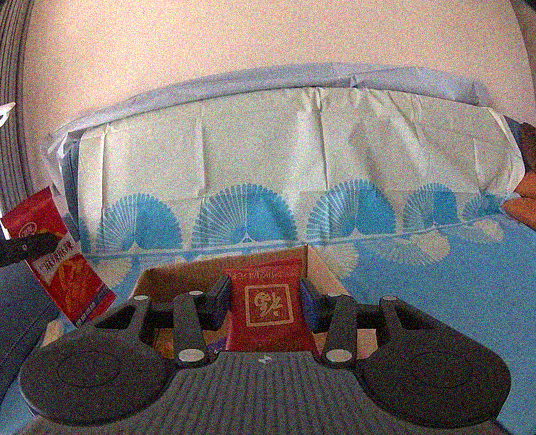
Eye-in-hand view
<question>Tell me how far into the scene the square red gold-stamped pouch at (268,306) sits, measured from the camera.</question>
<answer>Around 12 cm.</answer>
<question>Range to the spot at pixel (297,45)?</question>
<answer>Around 68 cm.</answer>
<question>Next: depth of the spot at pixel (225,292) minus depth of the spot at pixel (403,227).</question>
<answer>Around -54 cm.</answer>
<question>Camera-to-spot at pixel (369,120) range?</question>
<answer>Around 63 cm.</answer>
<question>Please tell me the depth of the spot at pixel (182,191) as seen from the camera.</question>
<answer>Around 62 cm.</answer>
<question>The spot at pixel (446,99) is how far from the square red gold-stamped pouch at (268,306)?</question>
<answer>Around 96 cm.</answer>
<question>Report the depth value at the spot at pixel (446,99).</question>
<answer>Around 64 cm.</answer>
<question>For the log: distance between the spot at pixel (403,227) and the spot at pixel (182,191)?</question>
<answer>Around 63 cm.</answer>
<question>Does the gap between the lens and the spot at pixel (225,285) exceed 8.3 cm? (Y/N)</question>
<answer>Y.</answer>
